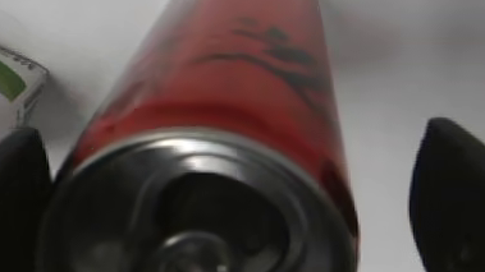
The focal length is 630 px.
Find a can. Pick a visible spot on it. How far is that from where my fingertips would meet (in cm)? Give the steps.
Where the fingertips would meet: pixel (233, 175), depth ~ 12.1 cm
Can: pixel (201, 230), depth ~ 9.9 cm
Forward = object depth - fingertip depth = 9.9 - 12.1 = -2.2 cm
Right of the fingertips ~ -0.5 cm
Down from the fingertips ~ 0.4 cm
Distance = sqrt(forward**2 + right**2 + down**2) = sqrt((-2.2)**2 + (-0.5)**2 + 0.4**2) = 2.3 cm
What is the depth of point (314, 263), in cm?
10.1
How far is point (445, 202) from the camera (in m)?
0.106
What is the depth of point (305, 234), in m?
0.099
